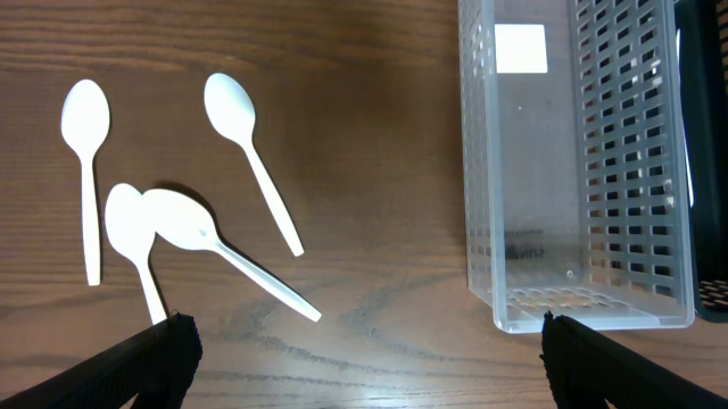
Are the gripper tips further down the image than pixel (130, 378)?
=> No.
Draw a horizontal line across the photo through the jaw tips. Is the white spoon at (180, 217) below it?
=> No.
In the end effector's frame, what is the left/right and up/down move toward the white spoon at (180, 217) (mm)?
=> Left: 150 millimetres; down: 68 millimetres.
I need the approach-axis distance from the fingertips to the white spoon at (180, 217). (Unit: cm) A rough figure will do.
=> 19 centimetres.
